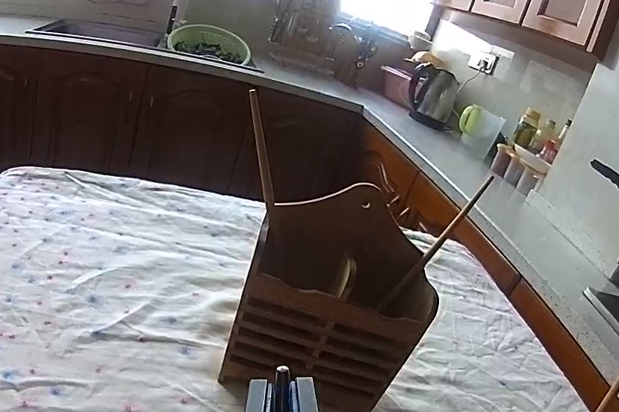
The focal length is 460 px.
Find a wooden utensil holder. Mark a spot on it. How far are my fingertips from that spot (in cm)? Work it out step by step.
Where the fingertips would meet: at (274, 394), depth ≈ 13.1 cm
Wooden utensil holder: at (291, 318), depth ≈ 34.9 cm
Ahead = object depth - fingertip depth = 34.9 - 13.1 = 21.8 cm
Right of the fingertips ≈ 1.3 cm
Down from the fingertips ≈ -0.1 cm
Straight-line distance = sqrt(ahead^2 + right^2 + down^2) = sqrt(21.8^2 + 1.3^2 + (-0.1)^2) = 21.8 cm
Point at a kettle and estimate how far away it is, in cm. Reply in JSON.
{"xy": [432, 85], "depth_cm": 151.6}
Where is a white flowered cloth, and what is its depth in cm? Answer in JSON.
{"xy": [55, 369], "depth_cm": 34.0}
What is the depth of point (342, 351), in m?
0.364
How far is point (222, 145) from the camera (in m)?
1.465
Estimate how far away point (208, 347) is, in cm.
42.0
